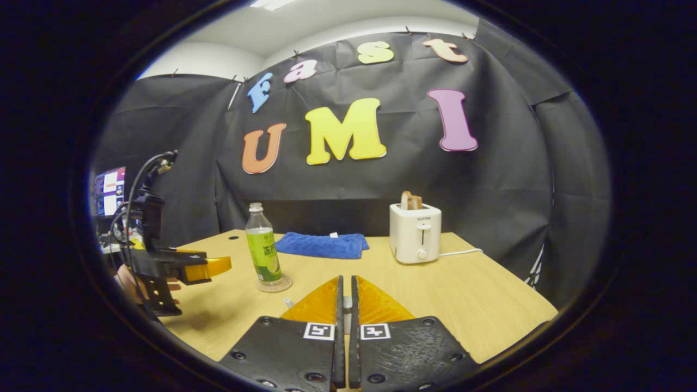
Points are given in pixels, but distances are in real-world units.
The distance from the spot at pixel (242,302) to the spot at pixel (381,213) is 24 inches.
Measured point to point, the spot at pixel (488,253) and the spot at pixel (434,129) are 24 inches apart.
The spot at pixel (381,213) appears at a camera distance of 28 inches.
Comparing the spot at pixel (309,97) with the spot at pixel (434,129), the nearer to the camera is the spot at pixel (434,129).
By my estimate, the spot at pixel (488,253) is 22 inches from the camera.
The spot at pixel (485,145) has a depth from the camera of 19 inches.
